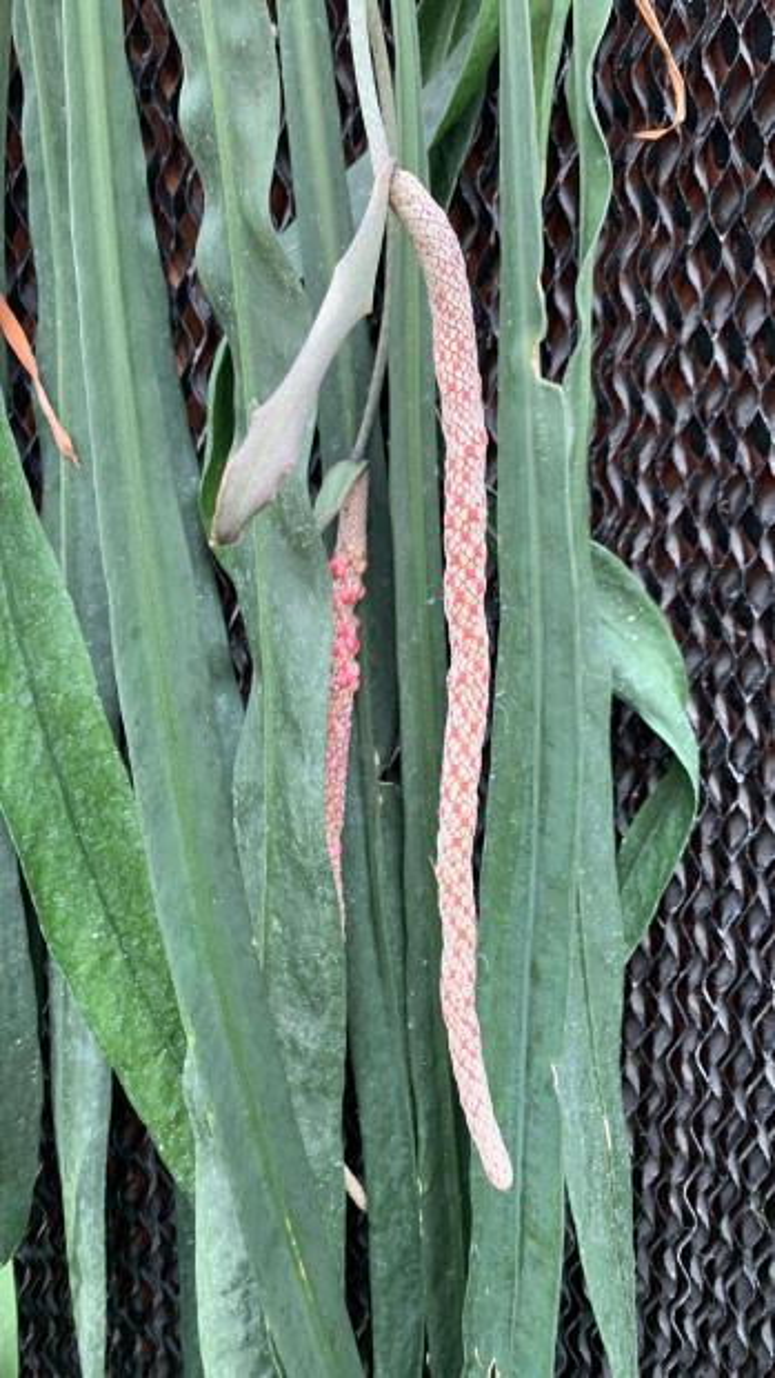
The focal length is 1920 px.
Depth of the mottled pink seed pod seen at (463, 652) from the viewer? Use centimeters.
around 43.9 cm
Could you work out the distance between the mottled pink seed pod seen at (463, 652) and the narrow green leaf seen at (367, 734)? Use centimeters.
around 5.9 cm
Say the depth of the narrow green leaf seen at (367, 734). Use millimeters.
around 490 mm
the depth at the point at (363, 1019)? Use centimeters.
around 48.4 cm
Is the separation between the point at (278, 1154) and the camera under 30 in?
yes
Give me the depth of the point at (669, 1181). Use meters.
around 0.577 m
